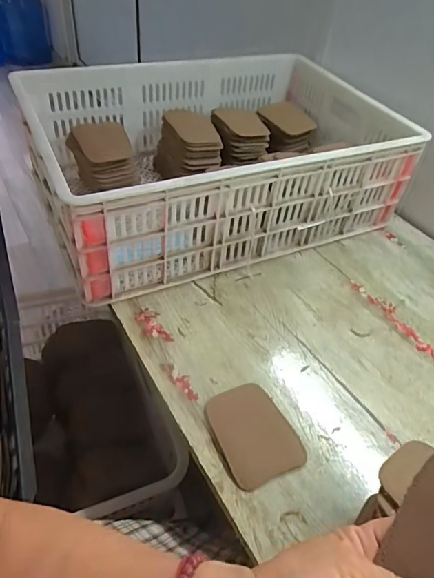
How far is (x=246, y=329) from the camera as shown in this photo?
0.643 metres

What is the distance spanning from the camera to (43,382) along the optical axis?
89.4 centimetres

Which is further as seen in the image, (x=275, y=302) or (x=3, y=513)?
(x=275, y=302)

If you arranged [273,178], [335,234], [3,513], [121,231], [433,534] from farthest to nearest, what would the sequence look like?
[335,234], [273,178], [121,231], [3,513], [433,534]

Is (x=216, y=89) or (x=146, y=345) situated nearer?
(x=146, y=345)

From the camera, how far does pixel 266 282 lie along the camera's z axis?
721 millimetres

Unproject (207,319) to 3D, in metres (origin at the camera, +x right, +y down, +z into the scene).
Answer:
(-0.015, 0.045, 0.659)

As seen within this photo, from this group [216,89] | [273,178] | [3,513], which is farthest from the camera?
[216,89]

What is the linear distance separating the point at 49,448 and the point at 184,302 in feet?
1.384

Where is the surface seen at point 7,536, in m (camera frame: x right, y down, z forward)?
(-0.140, 0.165, 0.299)

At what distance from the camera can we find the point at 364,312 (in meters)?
0.691

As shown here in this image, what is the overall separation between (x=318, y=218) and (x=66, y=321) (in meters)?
0.570

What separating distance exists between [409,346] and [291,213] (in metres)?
0.271

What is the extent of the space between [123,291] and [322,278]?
32.7 centimetres

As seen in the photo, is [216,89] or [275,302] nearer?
[275,302]

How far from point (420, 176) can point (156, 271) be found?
55.8 centimetres

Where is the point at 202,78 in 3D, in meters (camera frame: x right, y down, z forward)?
(-0.030, -0.447, 0.928)

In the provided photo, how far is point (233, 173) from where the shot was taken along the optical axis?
1.931ft

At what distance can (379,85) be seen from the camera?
4.174 feet

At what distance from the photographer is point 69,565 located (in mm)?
286

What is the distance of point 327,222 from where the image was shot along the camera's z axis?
0.788 meters

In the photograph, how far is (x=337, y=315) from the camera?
0.680 m

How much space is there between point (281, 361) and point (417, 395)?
0.601ft
